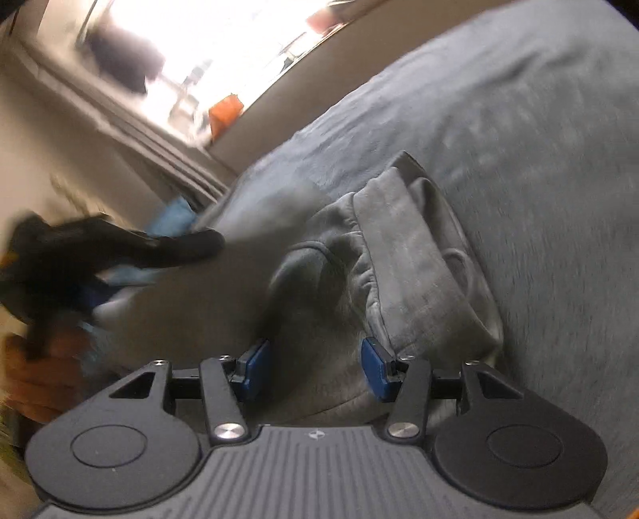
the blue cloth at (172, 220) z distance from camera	41.7 in
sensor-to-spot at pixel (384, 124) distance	15.5 in
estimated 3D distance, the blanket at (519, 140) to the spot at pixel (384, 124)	9.2 in
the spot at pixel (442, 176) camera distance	9.8 in
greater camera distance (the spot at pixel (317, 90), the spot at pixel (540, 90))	the spot at pixel (317, 90)
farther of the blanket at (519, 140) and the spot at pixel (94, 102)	the spot at pixel (94, 102)
